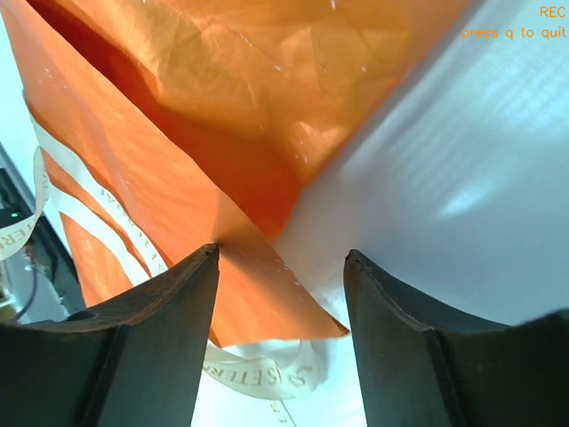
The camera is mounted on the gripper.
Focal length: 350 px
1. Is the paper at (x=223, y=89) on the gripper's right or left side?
left
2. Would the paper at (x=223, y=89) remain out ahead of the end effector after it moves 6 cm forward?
no
